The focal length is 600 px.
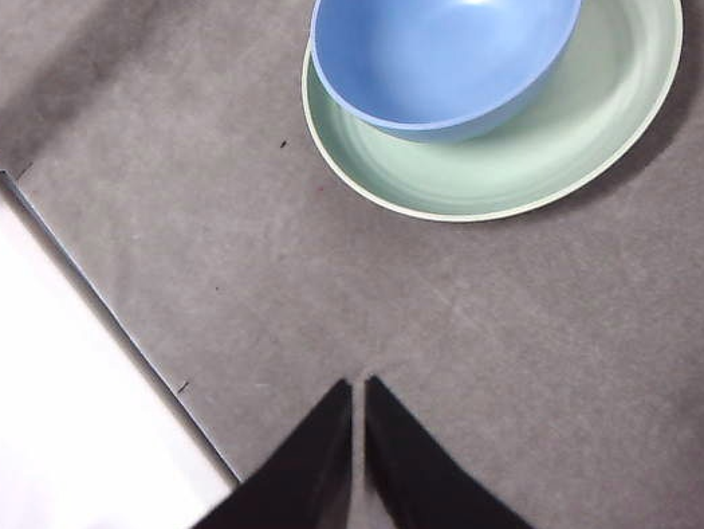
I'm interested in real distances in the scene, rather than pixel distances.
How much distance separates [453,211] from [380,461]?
0.228 metres

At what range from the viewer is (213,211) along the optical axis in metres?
0.381

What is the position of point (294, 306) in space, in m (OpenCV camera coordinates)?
(-0.033, 0.024, 0.344)

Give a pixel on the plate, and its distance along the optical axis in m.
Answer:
[586,109], 0.314 m

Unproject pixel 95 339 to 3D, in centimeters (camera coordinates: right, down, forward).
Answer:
(-15.9, 4.6, 38.0)

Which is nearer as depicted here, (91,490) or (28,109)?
(91,490)

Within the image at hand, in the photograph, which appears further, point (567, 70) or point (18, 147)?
point (18, 147)

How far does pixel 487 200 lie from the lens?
312 millimetres

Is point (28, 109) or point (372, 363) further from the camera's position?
point (28, 109)

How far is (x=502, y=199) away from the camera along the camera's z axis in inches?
12.17

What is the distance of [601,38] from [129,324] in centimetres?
32.1

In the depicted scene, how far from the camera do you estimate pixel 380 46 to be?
34.9 centimetres

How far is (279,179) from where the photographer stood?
372 mm

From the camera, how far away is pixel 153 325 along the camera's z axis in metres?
0.372

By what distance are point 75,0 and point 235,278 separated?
0.292 metres

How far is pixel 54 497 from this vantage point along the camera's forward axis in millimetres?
355

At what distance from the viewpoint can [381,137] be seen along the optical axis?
35.1cm

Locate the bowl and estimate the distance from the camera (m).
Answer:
(448, 31), 0.349 m

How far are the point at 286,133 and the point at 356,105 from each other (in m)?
0.078
